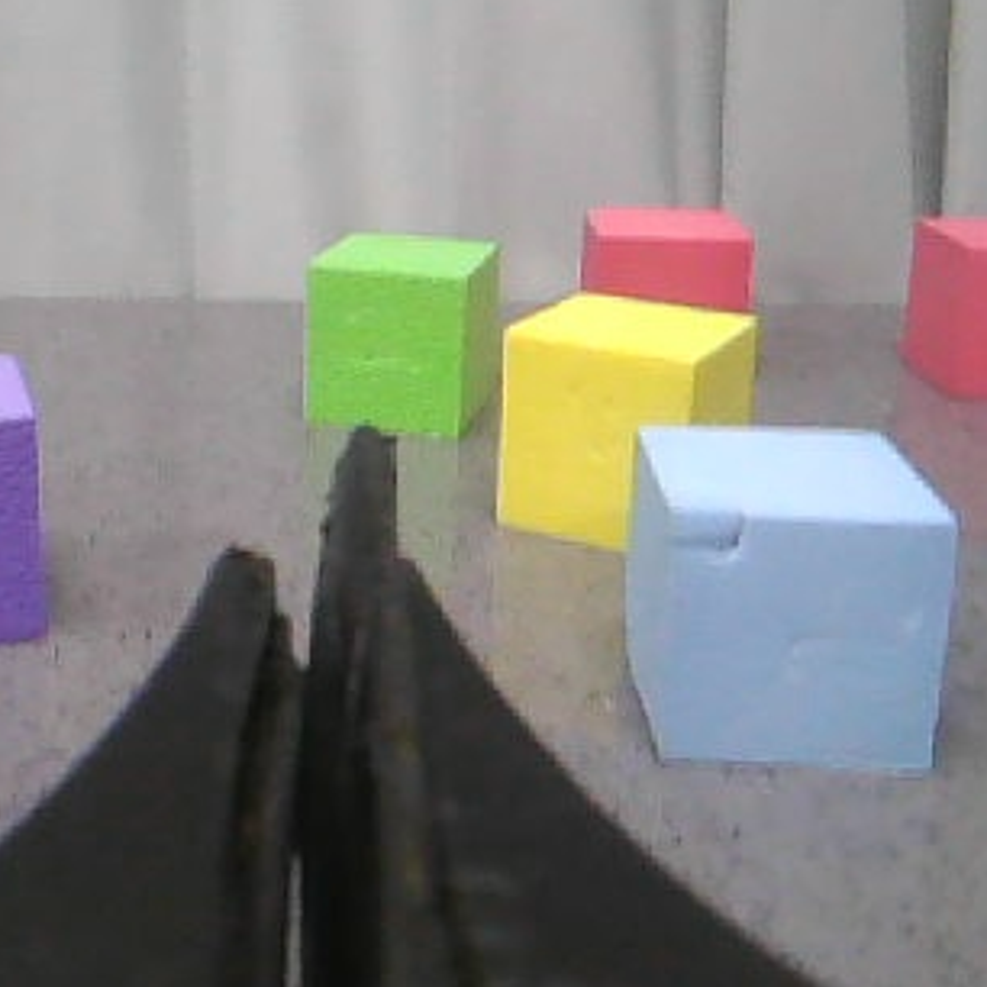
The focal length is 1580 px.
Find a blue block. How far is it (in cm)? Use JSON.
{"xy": [791, 549], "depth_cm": 34.6}
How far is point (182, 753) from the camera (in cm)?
8.9
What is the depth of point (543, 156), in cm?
76.4
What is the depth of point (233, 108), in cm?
75.6
